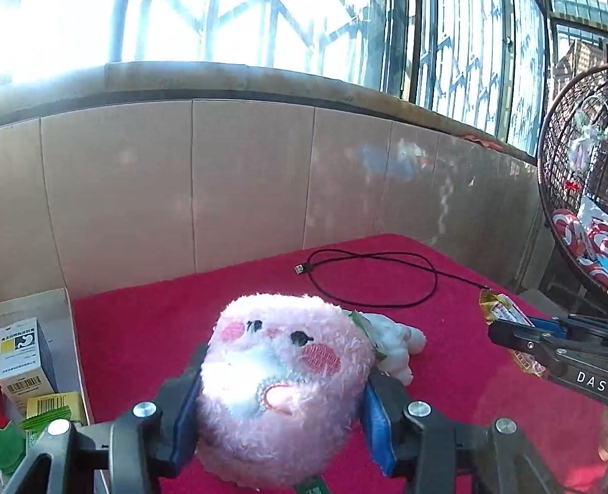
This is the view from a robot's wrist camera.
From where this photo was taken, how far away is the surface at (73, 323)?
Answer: Somewhere near 25.4 centimetres.
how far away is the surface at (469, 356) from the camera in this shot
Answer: About 32.8 centimetres from the camera.
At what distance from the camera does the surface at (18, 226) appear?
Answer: Roughly 25.9 centimetres.
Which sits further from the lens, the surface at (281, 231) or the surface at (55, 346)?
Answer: The surface at (281, 231) is further.
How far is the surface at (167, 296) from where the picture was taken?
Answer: 38.0 centimetres, roughly.
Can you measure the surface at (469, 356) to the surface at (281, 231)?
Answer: Approximately 34.6 centimetres.
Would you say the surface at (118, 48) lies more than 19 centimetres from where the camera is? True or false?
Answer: true
